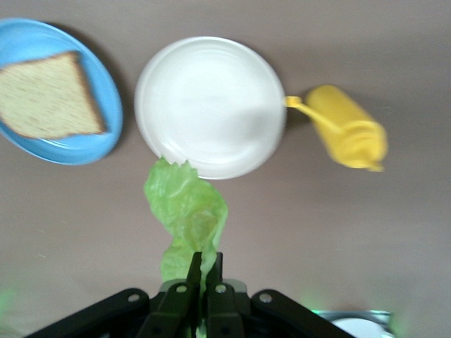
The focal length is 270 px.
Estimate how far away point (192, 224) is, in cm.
15.3
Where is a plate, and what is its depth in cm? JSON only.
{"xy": [85, 144], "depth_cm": 41.3}
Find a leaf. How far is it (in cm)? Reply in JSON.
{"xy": [187, 212], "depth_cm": 15.3}
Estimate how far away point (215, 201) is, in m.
0.156
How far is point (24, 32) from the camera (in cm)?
33.8
